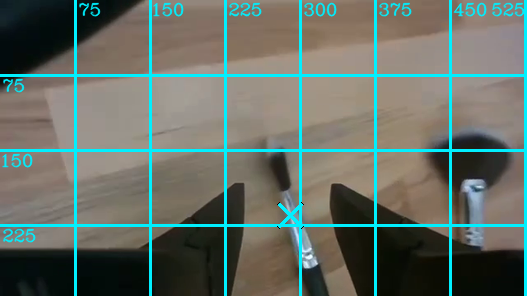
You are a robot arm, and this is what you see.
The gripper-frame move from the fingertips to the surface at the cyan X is 0.1 in to the right, 1.1 in down and 1.1 in forward.
